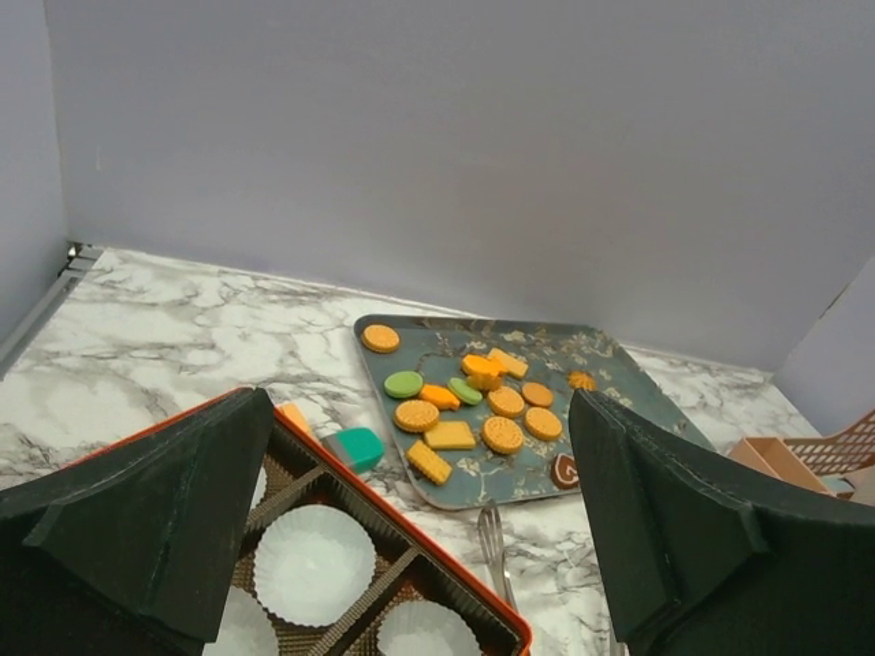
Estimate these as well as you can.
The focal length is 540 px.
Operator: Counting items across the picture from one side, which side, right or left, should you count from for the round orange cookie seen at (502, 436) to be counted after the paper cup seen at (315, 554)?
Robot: Left.
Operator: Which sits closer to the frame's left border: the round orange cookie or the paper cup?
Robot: The paper cup.
